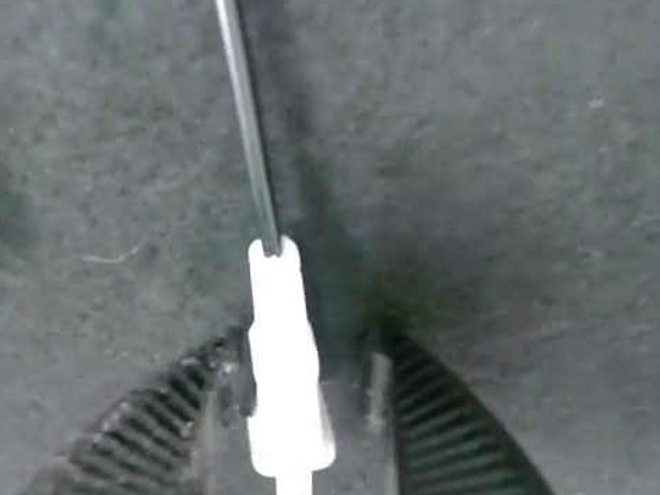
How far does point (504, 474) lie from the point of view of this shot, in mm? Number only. 91
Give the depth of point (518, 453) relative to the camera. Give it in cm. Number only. 9.4
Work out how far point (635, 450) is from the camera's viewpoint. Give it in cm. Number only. 12.9
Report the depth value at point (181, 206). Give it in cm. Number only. 10.1
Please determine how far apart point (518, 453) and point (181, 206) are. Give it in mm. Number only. 64
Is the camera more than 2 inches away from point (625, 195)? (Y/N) Y
